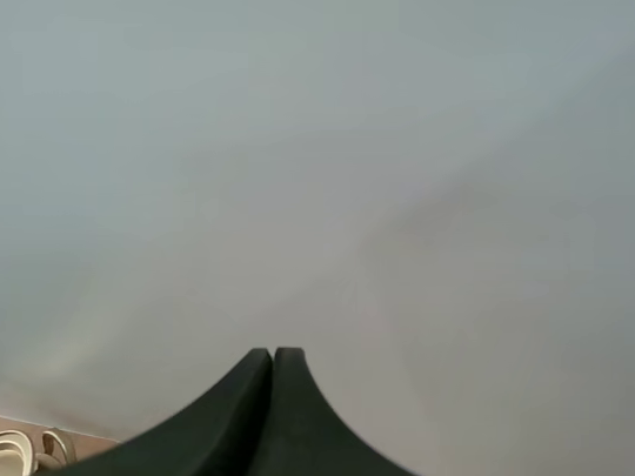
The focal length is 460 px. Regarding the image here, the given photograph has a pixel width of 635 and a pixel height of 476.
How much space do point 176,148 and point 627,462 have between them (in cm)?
37.1

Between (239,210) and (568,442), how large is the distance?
282 mm

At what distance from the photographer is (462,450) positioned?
357 millimetres

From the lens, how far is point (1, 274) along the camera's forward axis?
43.9 cm

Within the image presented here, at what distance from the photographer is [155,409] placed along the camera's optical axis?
0.497m

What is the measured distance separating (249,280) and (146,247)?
86mm

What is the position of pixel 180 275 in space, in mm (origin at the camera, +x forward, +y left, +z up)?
(353, 106, -29)

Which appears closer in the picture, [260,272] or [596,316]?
[596,316]

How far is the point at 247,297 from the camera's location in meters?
0.343

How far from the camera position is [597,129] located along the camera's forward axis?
204mm

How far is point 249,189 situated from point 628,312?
22.9 centimetres

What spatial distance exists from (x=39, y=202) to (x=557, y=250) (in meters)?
0.370

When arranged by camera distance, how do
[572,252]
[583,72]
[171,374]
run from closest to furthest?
[583,72], [572,252], [171,374]

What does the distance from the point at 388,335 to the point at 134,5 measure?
251mm

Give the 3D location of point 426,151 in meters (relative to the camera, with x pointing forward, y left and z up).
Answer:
(0.235, -0.056, 0.045)

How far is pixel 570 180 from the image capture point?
0.219 metres

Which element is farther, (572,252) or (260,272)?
(260,272)

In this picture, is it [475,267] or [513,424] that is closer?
[475,267]

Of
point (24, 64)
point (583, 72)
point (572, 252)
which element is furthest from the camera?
point (24, 64)

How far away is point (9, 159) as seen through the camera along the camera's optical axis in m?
0.343

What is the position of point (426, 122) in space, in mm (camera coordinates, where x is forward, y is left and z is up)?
(227, -54, 58)

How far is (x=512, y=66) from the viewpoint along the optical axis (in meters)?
0.201

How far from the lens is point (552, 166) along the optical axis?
0.219 m
